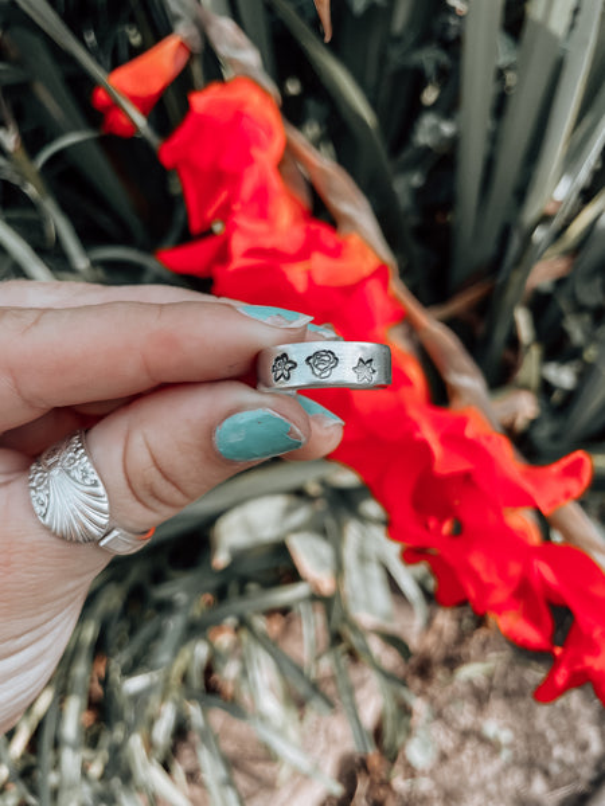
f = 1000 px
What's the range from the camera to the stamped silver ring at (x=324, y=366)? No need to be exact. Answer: I'd estimate 15 centimeters.
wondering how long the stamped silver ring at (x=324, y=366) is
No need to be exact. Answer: Around 2 centimeters long.
